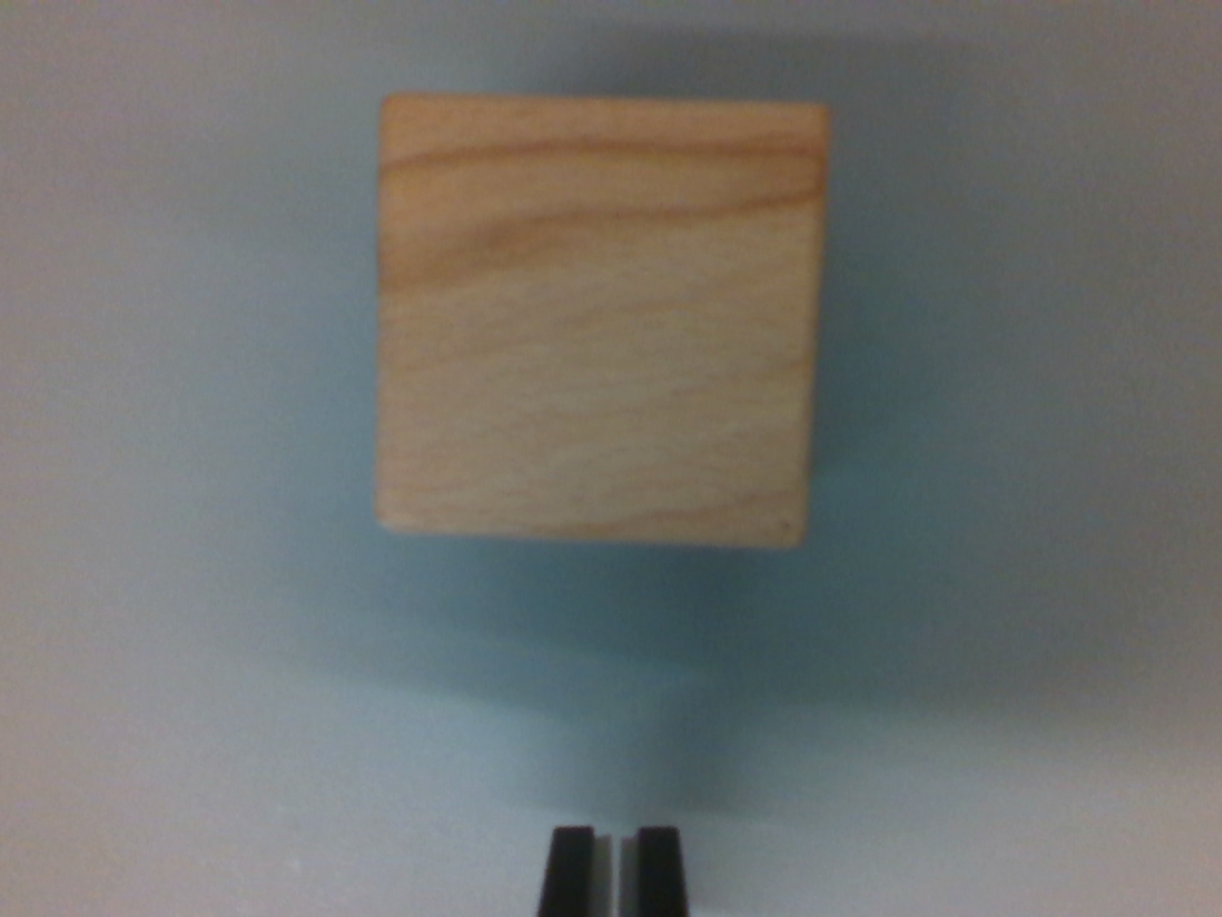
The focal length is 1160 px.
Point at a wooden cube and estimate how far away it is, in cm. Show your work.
Position in the image: (600, 266)
Endpoints: (593, 537), (605, 100)
Apparent size = √((605 − 593)² + (537 − 100)²) = 437 px
Actual size ≈ 4.3 cm
Distance = focal length × actual size ÷ apparent size = 1160 × 4.3 ÷ 437 = 11.4 cm
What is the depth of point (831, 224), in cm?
15.6
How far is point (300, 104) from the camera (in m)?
0.157
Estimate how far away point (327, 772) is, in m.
0.163
